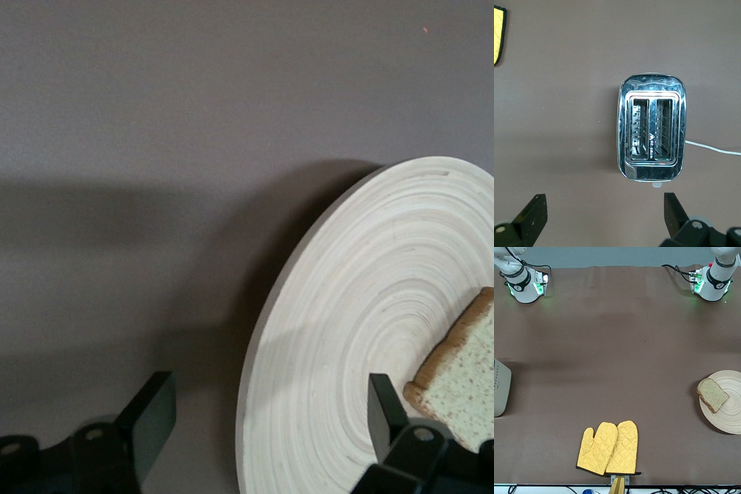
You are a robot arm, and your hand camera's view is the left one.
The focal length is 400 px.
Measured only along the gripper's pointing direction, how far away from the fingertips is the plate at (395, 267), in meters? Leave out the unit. 0.118
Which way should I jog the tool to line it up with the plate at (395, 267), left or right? right
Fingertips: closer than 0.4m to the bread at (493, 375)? Yes
